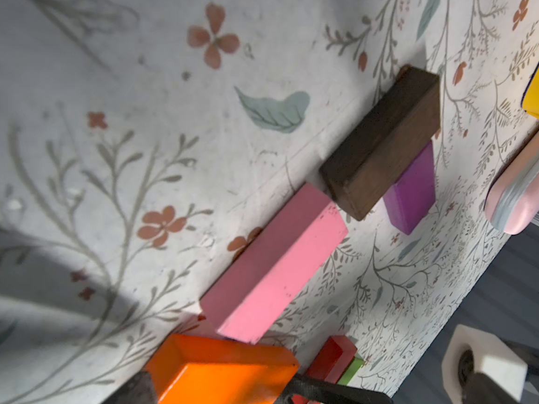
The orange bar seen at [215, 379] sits 5 in from the camera.
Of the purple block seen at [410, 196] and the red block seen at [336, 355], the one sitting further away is the red block.
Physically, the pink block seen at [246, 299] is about 2 in in length.
